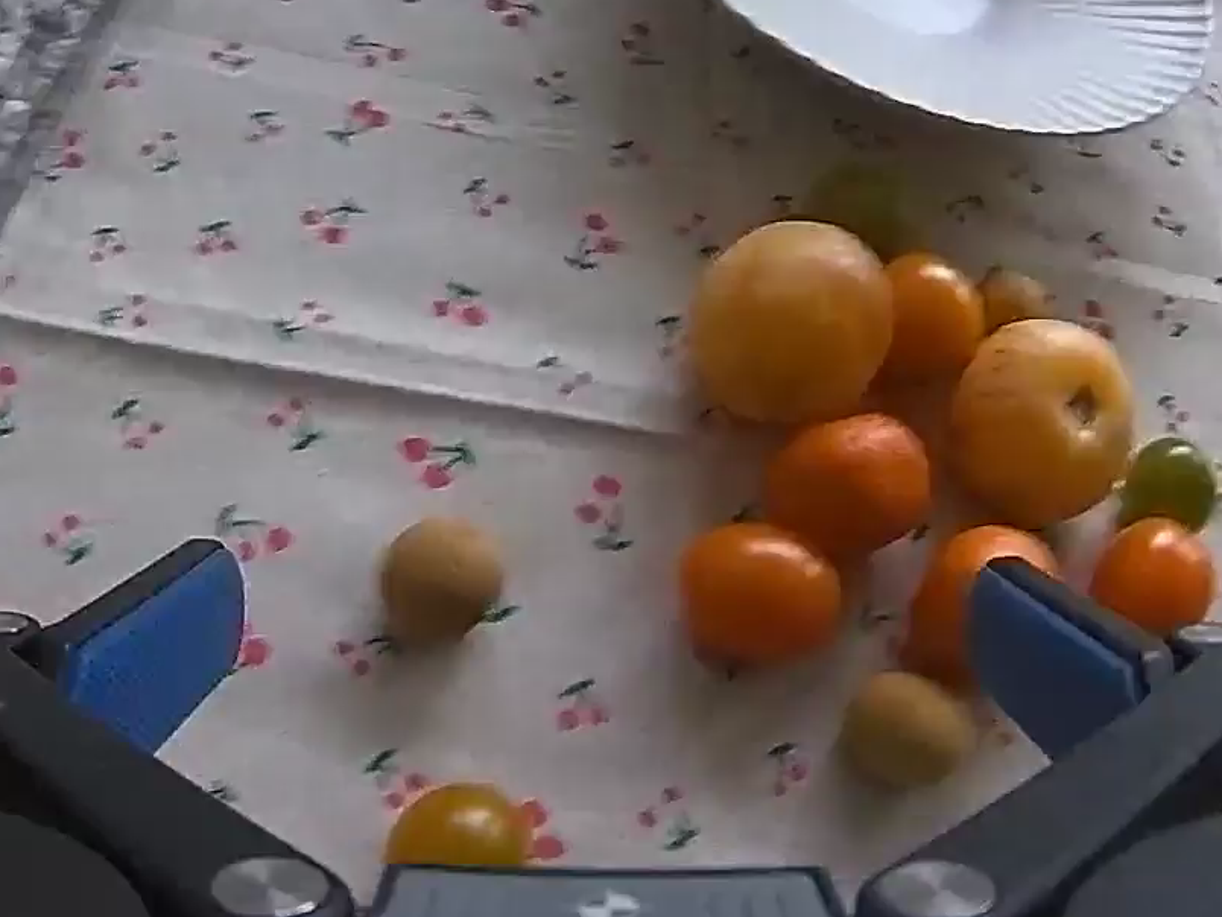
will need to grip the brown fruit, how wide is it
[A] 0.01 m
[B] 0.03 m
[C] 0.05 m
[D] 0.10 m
[B]
